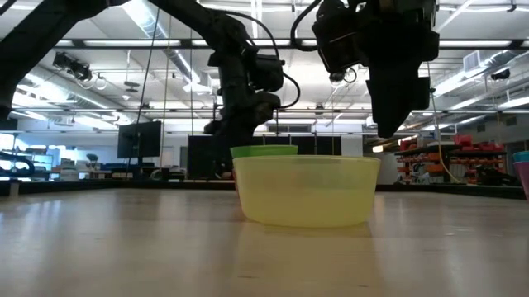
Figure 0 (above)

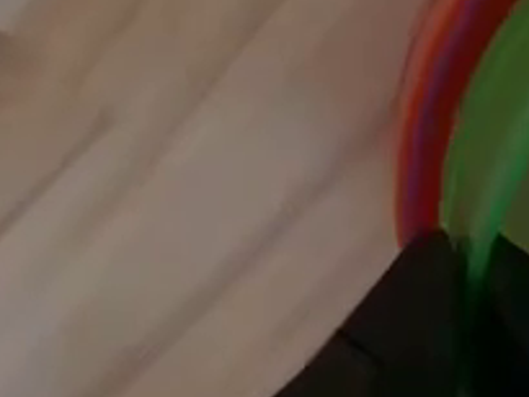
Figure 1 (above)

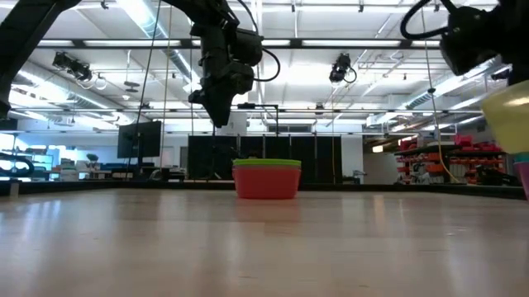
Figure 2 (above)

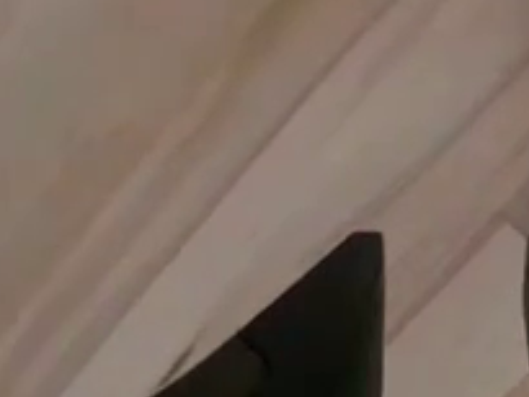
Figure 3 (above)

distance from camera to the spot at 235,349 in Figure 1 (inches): 7.5
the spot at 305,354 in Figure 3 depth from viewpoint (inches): 2.9
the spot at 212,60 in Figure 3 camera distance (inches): 9.4
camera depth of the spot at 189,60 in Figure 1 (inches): 6.5
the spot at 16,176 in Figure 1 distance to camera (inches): 6.8
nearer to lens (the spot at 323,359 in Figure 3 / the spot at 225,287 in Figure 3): spot at 323,359 in Figure 3
